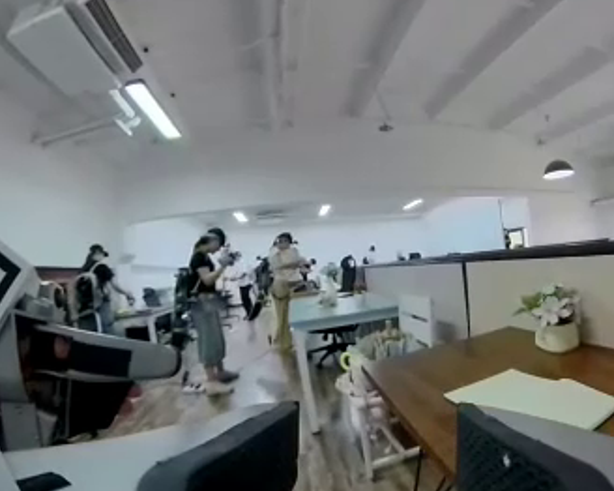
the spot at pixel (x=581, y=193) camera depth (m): 3.88
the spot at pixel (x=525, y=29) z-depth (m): 2.12
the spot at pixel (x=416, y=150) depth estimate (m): 4.28
